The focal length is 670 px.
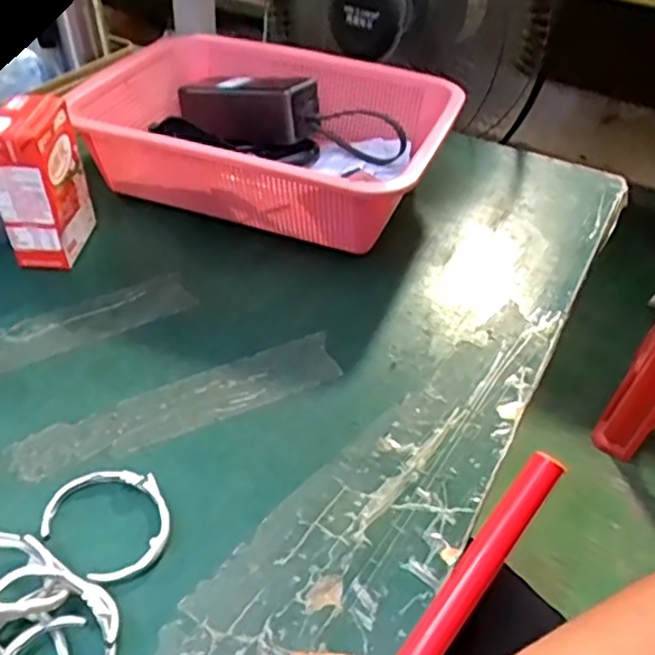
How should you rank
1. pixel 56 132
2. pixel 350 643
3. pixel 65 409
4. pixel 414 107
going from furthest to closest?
pixel 414 107
pixel 56 132
pixel 65 409
pixel 350 643

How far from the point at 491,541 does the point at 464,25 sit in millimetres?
679

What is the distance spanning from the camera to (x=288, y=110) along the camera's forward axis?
0.57 metres

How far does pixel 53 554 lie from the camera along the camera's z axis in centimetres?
32.6

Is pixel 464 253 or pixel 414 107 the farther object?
pixel 414 107

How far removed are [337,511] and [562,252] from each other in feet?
1.02

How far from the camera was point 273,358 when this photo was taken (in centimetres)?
44.3

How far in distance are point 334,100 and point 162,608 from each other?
48.8 centimetres

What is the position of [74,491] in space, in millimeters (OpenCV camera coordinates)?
(-135, 87, 357)

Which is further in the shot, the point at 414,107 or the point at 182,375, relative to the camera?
the point at 414,107

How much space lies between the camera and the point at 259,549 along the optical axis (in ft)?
1.11

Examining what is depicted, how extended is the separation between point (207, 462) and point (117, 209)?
27.4 centimetres

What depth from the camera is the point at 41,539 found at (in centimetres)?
33.4

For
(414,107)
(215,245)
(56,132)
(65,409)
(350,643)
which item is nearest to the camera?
(350,643)

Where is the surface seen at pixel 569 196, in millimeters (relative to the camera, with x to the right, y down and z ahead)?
(221, -120, 611)

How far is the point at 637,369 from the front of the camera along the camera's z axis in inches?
49.93

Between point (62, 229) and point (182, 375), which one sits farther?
point (62, 229)

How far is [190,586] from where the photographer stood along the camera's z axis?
0.32 meters

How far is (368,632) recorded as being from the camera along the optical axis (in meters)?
0.31

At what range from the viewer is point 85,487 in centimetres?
36.0

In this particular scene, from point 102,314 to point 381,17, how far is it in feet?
1.45

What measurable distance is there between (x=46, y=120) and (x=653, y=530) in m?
1.18

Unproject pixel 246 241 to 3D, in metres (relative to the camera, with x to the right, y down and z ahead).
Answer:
(-0.065, -0.068, 0.532)
